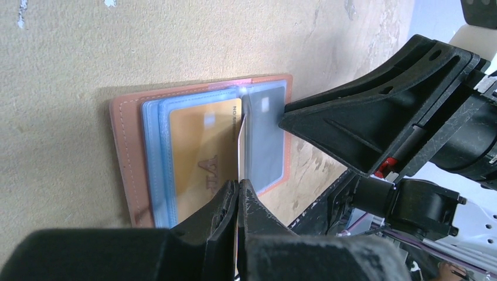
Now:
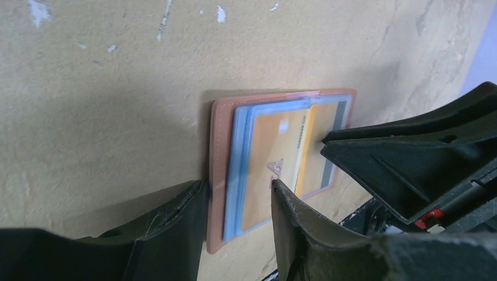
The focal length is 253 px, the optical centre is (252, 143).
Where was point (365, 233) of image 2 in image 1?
[329, 219]
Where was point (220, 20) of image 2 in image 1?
[108, 4]
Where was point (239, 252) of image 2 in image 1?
hidden
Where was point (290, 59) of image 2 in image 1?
[210, 47]
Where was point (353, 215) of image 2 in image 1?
[314, 204]
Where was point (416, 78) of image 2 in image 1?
[355, 61]
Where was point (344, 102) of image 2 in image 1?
[281, 89]
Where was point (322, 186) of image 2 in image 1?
[273, 179]
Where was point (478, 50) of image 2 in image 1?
[409, 34]
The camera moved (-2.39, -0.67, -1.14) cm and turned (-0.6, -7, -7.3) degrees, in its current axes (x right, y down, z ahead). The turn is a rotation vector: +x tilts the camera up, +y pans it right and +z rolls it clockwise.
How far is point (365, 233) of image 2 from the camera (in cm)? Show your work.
Same point in image 1: (329, 219)
Lens distortion: small
Corrected for the turn = (329, 219) rotated by (0.6, 7, 7.3) degrees = (353, 231)
Disparity in x = 353 - 365 = -12 px
Pixels from centre = 353 - 252 = 101 px
Depth = (focal length * move right - pixels from centre * move ahead) / disparity = (253 * (-2.39) - 101 * (-1.14)) / (-12) = (-604.67 - (-115.14)) / (-12) = -489.53 / (-12) = 40.8 cm
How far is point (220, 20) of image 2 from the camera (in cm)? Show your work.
Same point in image 1: (108, 4)
Lens distortion: small
Corrected for the turn = (108, 4) rotated by (0.6, 7, 7.3) degrees = (163, -6)
Disparity in x = 163 - 220 = -57 px
Pixels from centre = 163 - 252 = -89 px
Depth = (focal length * move right - pixels from centre * move ahead) / disparity = (253 * (-2.39) - (-89) * (-1.14)) / (-57) = (-604.67 - 101.46) / (-57) = -706.13 / (-57) = 12.4 cm
